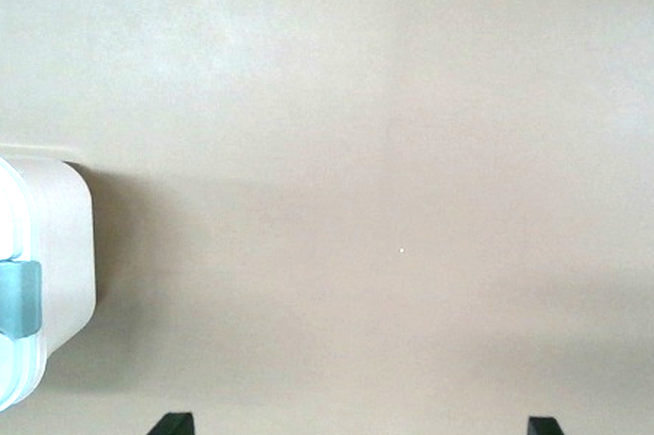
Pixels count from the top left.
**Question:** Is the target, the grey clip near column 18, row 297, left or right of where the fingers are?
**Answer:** Left.

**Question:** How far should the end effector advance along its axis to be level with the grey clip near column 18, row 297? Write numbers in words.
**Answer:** Thirty centimetres.

